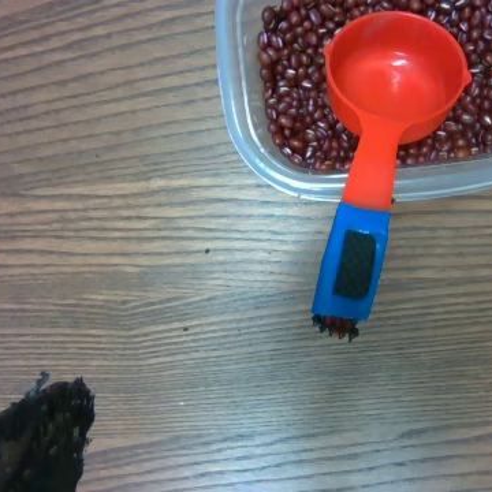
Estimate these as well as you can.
Operator: Can you tell me whether the blue handle located at 361,224 or the orange scoop located at 398,73 is closer to the camera? Tell me briefly.
Robot: The blue handle, it seems.
Operator: To pick up the blue handle located at 361,224, how wide is it across? Tell me briefly.
Robot: Looks like 0.9 inches.
Operator: Determine the length of the blue handle located at 361,224. Tell me briefly.
Robot: close to 1.7 inches
Operator: How much distance lies between the blue handle located at 361,224 and the orange scoop located at 398,73, point to point? Tell me briefly.
Robot: Roughly 3.8 inches.
